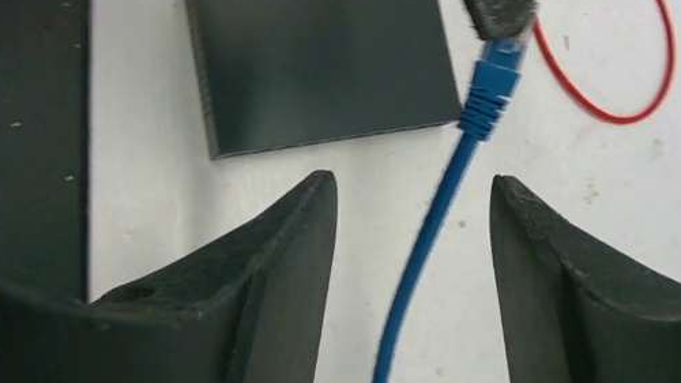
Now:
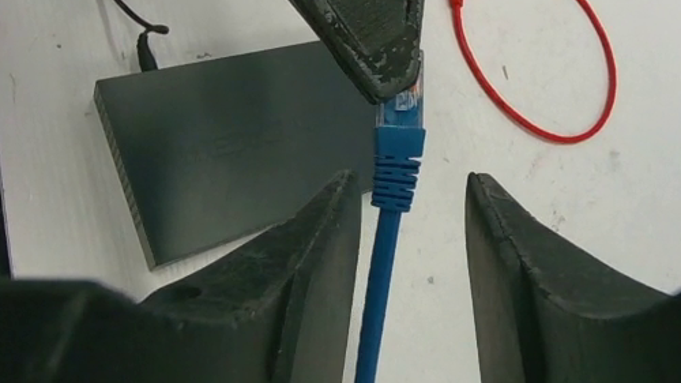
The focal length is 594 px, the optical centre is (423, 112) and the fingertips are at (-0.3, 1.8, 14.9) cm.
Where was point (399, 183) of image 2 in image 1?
[484, 115]
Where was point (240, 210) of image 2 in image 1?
[303, 120]
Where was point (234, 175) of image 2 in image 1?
[308, 85]
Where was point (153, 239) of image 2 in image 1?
[220, 130]
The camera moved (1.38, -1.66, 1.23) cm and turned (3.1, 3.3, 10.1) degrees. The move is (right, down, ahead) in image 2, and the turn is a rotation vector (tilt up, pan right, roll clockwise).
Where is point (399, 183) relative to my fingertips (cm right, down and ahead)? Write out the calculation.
Same point in image 1: (484, 115)
Lens distortion: small
Corrected for the turn = (484, 115) rotated by (-3.1, -3.3, -10.1) degrees = (452, 139)
Shift in x = 452 - 399 = 53 px
Pixels from centre = 452 - 423 = 29 px
Depth = (focal length * move right - pixels from centre * move ahead) / shift = (594 * 1.38 - 29 * 1.23) / 53 = (819.72 - 35.67) / 53 = 784.05 / 53 = 14.8 cm
Right of the camera = (x - centre x) * depth / focal length = (399 - 423) * 14.8 / 594 = -0.6 cm
Down from the camera = (y - centre y) * depth / focal length = (183 - 112) * 14.8 / 594 = 1.8 cm
Offset = (right, down, depth) - fingertips = (-0.6, 1.8, 14.8) - (-0.3, 1.8, 14.9) = (-0.3, 0.0, -0.1) cm
Between the fingers? yes
